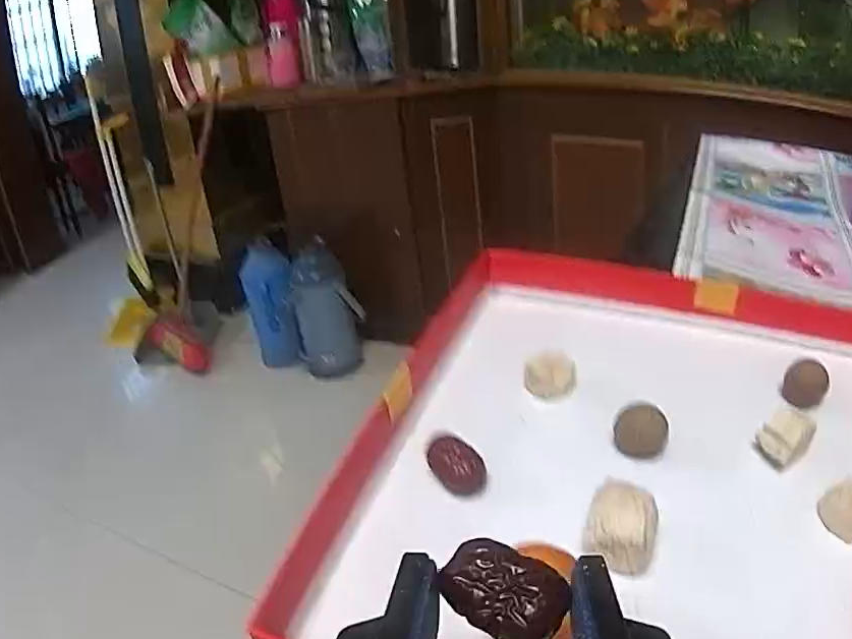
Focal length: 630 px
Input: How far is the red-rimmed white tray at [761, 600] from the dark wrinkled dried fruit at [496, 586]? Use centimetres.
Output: 13.1 centimetres
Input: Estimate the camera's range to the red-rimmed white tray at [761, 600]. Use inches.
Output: Around 8.0 inches.
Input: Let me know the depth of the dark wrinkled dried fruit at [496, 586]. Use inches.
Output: 4.7 inches from the camera.
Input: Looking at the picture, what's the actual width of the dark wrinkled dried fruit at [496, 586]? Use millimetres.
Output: Somewhere near 17 millimetres.
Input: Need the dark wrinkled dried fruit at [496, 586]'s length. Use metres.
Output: Best guess, 0.025 metres.
